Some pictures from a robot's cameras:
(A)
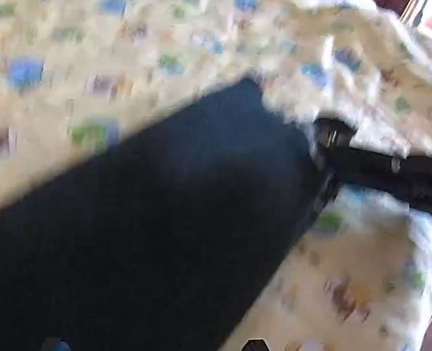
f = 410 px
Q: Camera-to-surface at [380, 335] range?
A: approximately 19.8 cm
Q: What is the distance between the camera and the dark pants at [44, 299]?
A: approximately 15.5 cm
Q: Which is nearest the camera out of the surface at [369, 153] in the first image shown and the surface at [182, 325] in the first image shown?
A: the surface at [182, 325] in the first image shown
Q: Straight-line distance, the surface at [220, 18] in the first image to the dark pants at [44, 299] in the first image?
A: approximately 33.1 cm
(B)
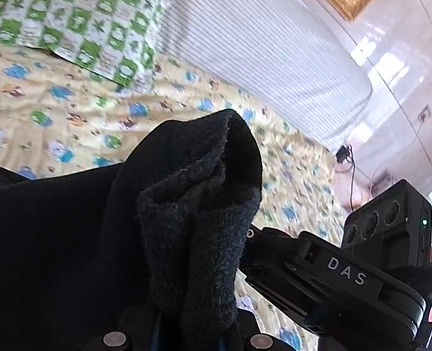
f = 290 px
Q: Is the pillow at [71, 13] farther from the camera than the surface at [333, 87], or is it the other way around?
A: the surface at [333, 87]
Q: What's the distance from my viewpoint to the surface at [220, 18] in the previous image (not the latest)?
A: approximately 39.7 cm
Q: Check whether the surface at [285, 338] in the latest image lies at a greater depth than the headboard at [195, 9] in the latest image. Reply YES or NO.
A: NO
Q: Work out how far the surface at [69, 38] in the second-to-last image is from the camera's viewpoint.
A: approximately 29.8 cm
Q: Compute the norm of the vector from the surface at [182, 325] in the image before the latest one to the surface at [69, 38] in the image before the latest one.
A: approximately 23.9 cm
